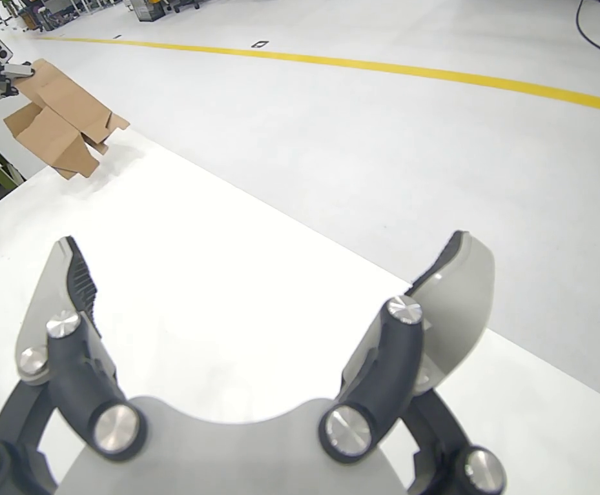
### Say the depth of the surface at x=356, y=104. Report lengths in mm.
1568

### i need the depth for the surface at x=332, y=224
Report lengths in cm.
117.0

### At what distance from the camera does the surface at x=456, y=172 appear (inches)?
48.2

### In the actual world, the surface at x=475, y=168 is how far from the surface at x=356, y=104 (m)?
0.673

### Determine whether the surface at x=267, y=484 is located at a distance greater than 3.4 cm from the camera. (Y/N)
Y

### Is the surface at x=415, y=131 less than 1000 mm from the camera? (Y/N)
N

